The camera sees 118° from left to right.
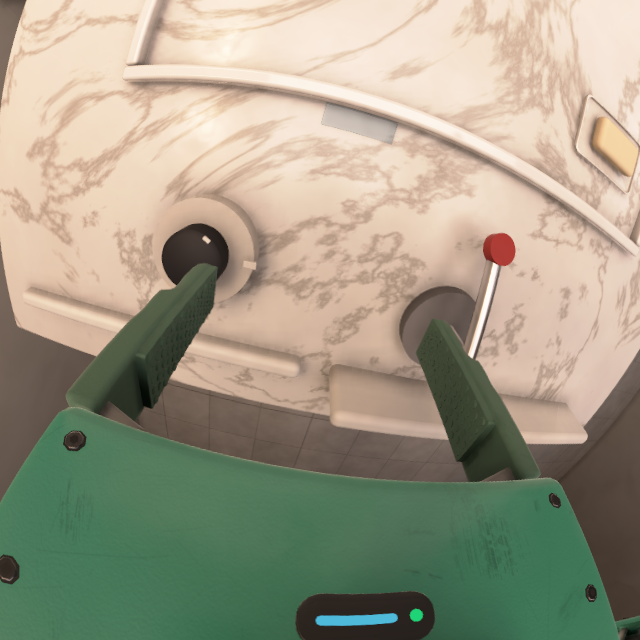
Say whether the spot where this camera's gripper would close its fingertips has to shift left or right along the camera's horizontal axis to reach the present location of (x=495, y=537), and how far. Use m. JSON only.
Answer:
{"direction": "right", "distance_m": 0.029}

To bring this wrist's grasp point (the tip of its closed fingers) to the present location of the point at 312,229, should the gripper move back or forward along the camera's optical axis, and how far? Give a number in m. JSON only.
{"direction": "forward", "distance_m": 0.180}

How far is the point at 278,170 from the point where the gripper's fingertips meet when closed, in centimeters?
21.6

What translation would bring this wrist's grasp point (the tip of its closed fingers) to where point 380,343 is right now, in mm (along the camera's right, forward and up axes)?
(77, 252, -34)

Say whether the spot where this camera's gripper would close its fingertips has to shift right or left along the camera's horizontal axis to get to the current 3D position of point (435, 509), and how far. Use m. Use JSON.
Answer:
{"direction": "right", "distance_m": 0.018}

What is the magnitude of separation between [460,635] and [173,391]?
187.3cm

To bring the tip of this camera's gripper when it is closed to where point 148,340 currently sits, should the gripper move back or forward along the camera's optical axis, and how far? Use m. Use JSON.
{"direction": "back", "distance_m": 0.066}

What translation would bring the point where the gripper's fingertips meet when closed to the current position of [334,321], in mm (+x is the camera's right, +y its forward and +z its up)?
(16, 236, -5)

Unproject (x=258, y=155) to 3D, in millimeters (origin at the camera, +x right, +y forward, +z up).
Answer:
(-63, 286, 170)

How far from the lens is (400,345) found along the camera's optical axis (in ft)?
1.310

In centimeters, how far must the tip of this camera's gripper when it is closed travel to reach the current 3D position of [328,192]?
20.5

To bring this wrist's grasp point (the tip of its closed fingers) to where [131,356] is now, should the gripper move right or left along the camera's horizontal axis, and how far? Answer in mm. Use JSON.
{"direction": "left", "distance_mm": 52}

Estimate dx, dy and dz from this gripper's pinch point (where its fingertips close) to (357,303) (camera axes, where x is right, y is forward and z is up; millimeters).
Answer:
(43, 223, 16)

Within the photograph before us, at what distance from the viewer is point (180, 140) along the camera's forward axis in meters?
0.273

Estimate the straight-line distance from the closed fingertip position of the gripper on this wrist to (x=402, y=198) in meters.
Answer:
0.221

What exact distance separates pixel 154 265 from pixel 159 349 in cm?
31.5

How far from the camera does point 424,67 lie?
0.232 metres

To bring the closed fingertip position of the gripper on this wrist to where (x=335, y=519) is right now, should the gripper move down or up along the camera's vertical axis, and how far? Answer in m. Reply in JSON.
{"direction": "down", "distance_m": 0.033}

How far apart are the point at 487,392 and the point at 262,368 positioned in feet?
1.053

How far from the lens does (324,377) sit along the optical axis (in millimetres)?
427
